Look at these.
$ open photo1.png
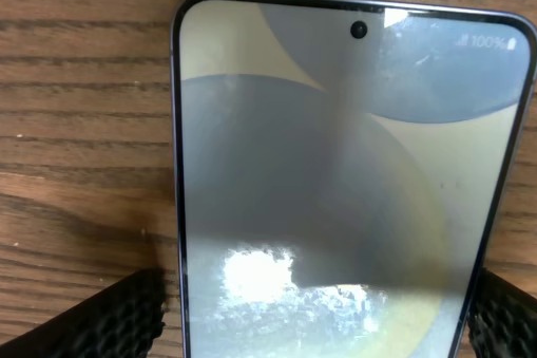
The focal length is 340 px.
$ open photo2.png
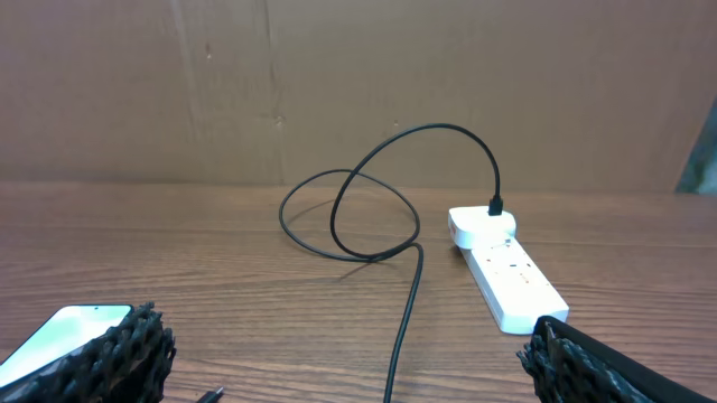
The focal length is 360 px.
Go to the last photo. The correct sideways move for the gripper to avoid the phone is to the right.
